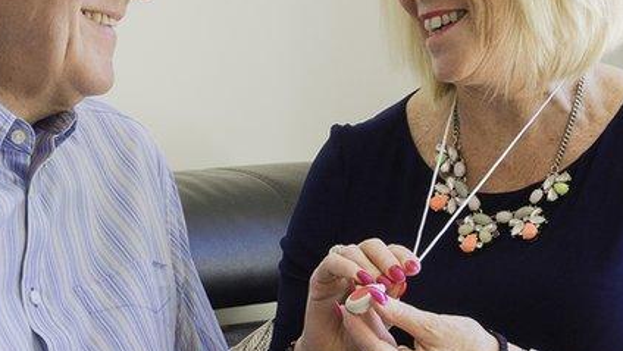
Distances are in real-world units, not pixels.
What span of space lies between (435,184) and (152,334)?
0.40 meters

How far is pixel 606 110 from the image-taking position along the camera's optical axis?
170cm

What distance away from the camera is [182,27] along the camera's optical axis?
2.81m

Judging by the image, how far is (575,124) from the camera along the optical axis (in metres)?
1.69

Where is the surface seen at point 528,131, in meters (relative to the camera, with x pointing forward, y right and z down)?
(1.71, 0.27, -0.05)

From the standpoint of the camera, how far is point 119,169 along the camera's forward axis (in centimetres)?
165

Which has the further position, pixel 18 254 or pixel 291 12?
pixel 291 12

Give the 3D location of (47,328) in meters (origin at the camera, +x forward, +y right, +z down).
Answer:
(1.47, -0.28, 0.16)

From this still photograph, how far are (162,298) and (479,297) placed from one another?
0.37 meters

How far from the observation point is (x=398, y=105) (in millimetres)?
1874

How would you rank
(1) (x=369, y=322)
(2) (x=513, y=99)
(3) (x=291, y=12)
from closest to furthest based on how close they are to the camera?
(1) (x=369, y=322) → (2) (x=513, y=99) → (3) (x=291, y=12)

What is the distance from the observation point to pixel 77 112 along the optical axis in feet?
5.28

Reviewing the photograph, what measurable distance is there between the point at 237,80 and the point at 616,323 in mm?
1466

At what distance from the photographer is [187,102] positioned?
2805mm

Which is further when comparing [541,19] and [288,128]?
[288,128]

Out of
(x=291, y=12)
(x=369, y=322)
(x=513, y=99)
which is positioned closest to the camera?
(x=369, y=322)

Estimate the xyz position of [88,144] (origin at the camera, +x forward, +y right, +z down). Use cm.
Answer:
(163, -26, -4)

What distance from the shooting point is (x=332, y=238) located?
1768 mm

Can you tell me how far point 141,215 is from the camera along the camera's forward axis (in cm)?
163

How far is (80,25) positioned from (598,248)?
639 mm

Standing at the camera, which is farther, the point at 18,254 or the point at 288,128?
the point at 288,128

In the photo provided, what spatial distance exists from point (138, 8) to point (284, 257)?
3.58ft

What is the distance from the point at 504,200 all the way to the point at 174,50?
49.8 inches
